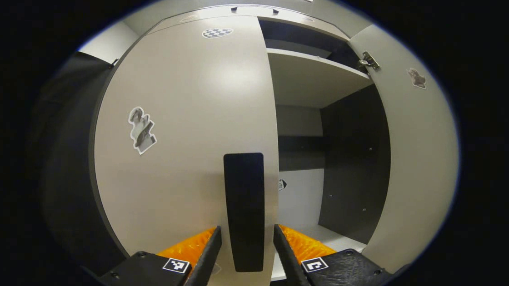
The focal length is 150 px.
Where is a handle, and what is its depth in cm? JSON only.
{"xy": [244, 212], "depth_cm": 12.7}
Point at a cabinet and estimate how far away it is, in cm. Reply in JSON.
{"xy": [304, 80], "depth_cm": 24.7}
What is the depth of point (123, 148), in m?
0.129
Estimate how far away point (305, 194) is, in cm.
46.6
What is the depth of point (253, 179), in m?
0.127
